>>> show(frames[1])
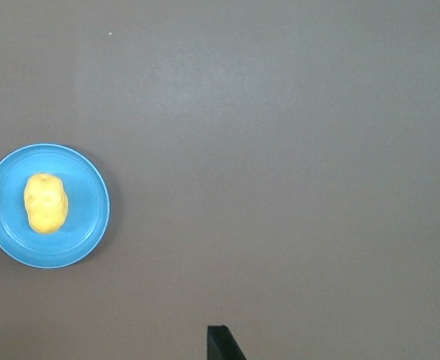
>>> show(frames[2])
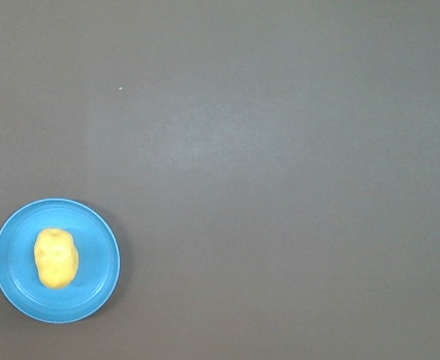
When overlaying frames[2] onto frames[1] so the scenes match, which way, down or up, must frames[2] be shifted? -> up
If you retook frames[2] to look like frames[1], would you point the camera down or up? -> down
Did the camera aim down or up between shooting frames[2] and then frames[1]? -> down
